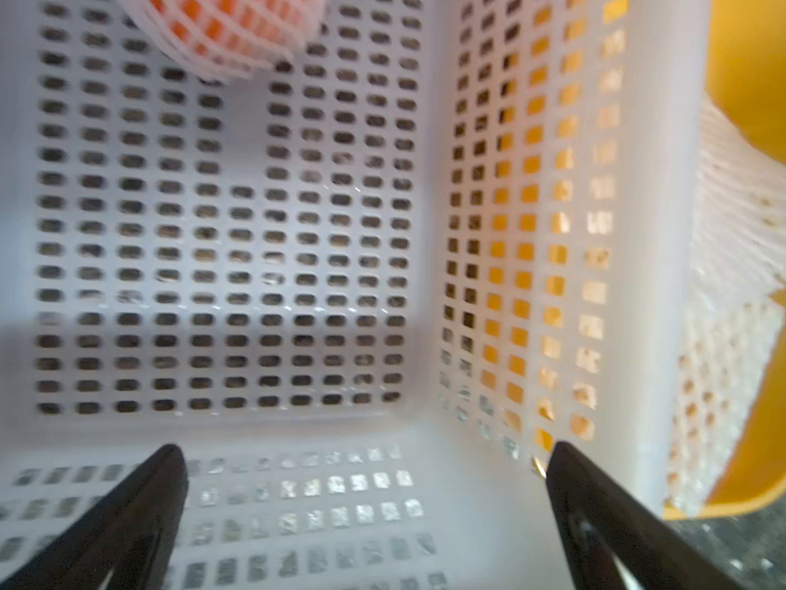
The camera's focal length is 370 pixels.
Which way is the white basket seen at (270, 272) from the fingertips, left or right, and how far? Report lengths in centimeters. Should be 4.6 cm to the left.
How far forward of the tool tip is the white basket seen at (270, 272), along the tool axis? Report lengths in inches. 3.9 in ahead.
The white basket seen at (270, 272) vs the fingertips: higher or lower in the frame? In the frame, the white basket seen at (270, 272) appears higher than the fingertips.
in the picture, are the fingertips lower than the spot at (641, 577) No.
